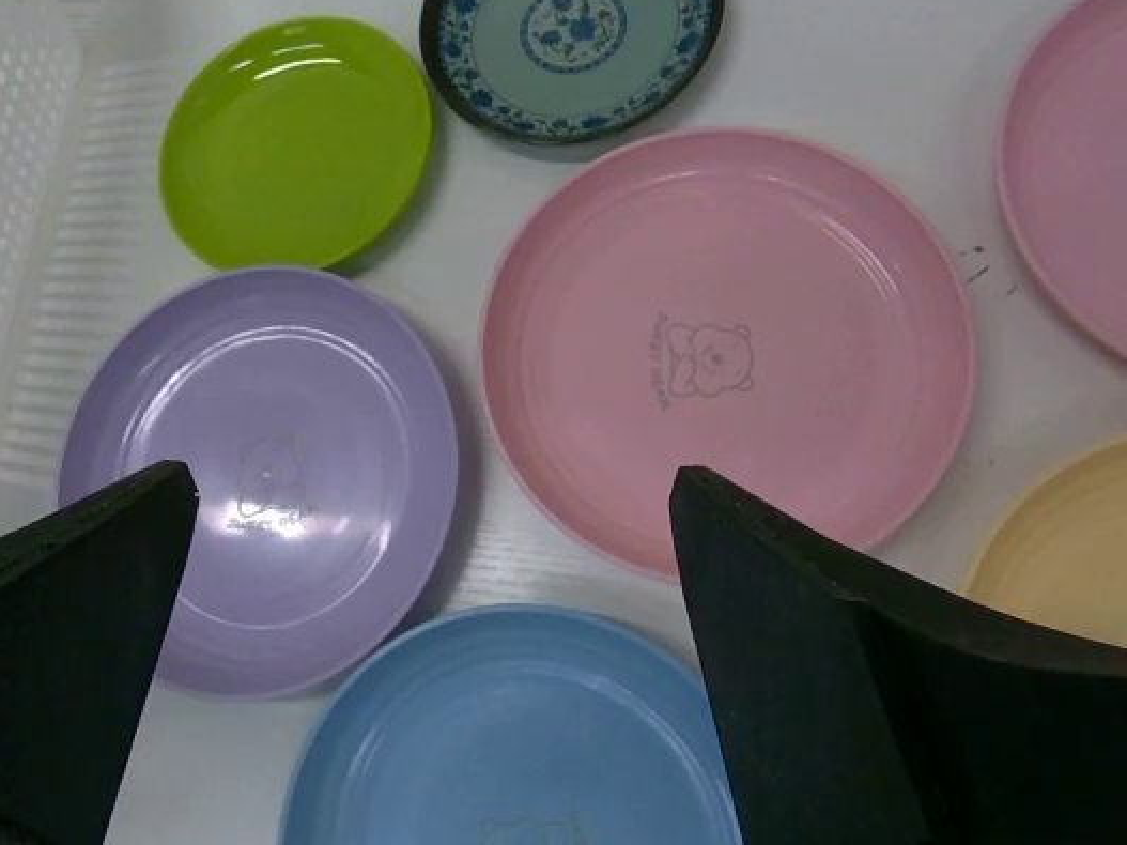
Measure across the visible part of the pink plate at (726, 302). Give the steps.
True size ≈ 20.4 cm
Edges: (483, 384), (968, 310)
Size in the image = √((968 − 483)² + (384 − 310)²) = 491 px
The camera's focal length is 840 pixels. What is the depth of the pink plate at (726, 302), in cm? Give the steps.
Depth = focal length × true size ÷ size in the image = 840 × 20.4 ÷ 491 = 34.9 cm
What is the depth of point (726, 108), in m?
0.40
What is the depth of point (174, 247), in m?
0.45
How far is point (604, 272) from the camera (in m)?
0.39
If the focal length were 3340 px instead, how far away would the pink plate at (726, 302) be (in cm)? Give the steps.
Depth = focal length × true size ÷ size in the image = 3340 × 20.4 ÷ 491 = 138.8 cm
